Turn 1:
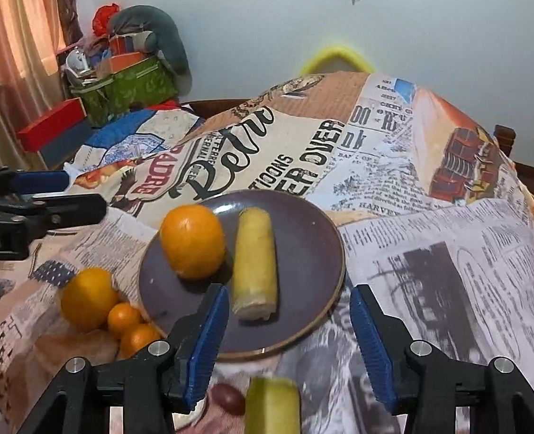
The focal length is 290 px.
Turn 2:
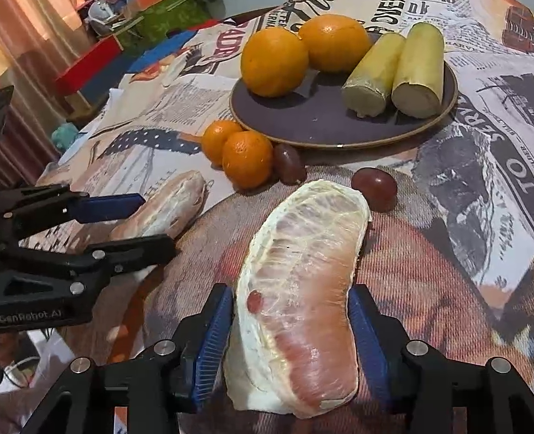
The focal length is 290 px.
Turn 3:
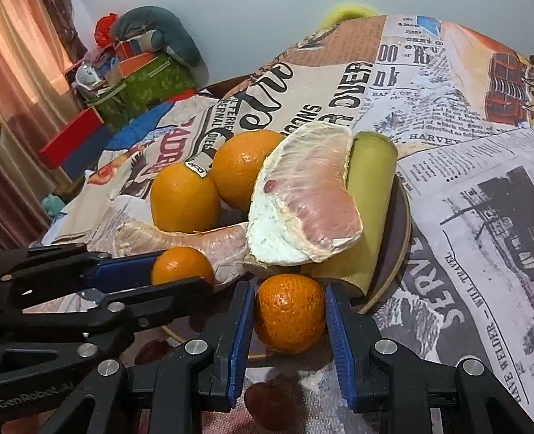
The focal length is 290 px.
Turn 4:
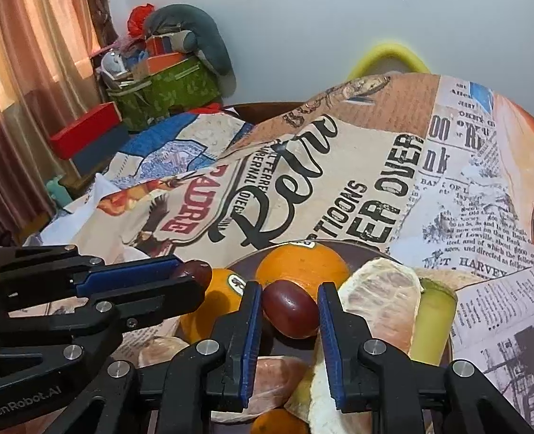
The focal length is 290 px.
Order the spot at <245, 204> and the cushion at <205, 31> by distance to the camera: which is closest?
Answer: It's the spot at <245, 204>.
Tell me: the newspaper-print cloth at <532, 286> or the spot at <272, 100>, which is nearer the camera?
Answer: The closer one is the newspaper-print cloth at <532, 286>.
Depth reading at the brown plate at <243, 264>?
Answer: I'd say 24.5cm.
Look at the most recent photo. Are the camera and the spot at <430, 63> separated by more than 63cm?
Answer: Yes
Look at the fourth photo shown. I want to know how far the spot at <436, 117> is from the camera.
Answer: About 38.5cm from the camera.
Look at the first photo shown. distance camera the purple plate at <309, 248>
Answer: Somewhere near 27.1cm.
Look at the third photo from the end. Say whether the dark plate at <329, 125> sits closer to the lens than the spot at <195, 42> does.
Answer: Yes
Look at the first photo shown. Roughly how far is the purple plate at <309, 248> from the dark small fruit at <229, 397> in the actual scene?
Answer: It's about 15.2cm.
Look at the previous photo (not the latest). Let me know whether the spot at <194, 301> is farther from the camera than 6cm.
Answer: Yes
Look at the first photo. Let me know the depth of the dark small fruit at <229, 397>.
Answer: About 16.9cm from the camera.
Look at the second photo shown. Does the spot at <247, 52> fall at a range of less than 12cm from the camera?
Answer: No
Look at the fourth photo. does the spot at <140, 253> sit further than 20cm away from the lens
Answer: Yes
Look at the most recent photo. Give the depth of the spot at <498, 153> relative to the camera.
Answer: I'd say 31.7cm.
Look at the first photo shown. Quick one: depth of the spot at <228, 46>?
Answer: Maybe 141.7cm.
